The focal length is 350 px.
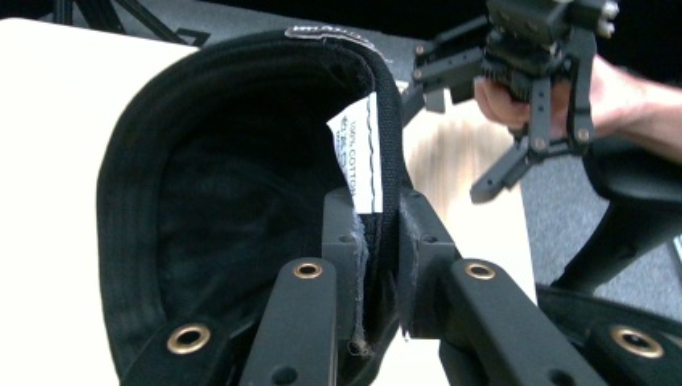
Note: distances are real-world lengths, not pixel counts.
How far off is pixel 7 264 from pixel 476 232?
14.25 inches

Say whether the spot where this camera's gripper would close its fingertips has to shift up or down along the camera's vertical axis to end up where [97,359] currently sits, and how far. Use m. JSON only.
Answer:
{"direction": "down", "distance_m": 0.100}

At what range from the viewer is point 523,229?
30.1 cm

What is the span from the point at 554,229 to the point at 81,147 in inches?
46.91

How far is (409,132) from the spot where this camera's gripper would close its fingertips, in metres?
0.26

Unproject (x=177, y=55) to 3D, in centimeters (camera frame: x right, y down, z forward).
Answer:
(-18.7, -15.8, 39.7)

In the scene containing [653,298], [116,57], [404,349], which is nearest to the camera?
[404,349]

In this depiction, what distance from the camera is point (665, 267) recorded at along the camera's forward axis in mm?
1098

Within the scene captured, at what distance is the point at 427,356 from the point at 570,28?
229 mm

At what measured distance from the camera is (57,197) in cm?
28.6

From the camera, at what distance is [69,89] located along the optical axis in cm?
35.5

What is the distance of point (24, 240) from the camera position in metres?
0.26

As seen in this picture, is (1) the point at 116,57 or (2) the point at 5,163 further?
(1) the point at 116,57

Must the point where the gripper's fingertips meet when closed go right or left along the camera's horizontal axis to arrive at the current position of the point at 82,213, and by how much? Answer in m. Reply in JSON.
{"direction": "left", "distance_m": 0.218}

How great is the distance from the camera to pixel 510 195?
1.050ft

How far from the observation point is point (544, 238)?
105.9cm

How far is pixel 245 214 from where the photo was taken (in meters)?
0.18

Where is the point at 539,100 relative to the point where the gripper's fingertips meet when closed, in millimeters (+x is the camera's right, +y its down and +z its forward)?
(113, -65, 102)

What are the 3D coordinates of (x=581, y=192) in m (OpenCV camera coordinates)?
(0.810, -0.004, 1.168)

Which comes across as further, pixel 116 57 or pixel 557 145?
pixel 116 57

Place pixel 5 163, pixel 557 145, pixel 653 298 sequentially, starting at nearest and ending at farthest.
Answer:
1. pixel 557 145
2. pixel 5 163
3. pixel 653 298

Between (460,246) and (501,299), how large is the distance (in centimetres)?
23.6

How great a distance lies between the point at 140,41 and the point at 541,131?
43.1cm

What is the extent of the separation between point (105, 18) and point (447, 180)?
1.55 metres

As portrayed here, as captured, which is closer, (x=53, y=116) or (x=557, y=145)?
(x=557, y=145)

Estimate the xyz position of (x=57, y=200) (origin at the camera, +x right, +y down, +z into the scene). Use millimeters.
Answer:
(-234, 6, 285)

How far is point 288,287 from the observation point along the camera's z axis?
2.67 inches
